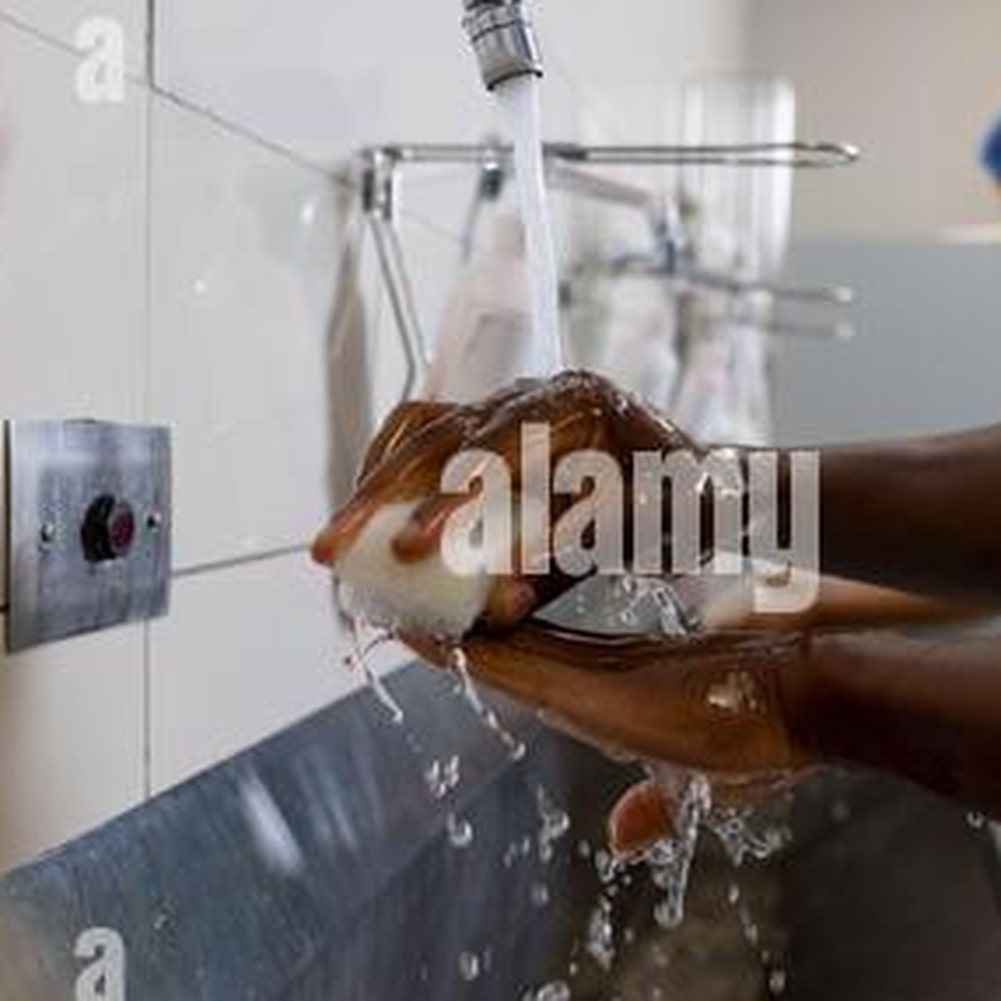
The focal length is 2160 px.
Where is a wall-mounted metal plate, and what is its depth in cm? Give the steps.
Position in the image: (85, 526)
Edge pixels: (68, 635), (103, 425)
Span in the image = √((103 − 68)² + (635 − 425)²) = 213 px
Actual span ≈ 11.8 cm
Depth = focal length × actual span / span in the image = 2160 × 11.8 / 213 = 119.7 cm
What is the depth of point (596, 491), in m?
1.124
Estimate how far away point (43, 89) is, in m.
1.152
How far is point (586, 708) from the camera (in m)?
1.093
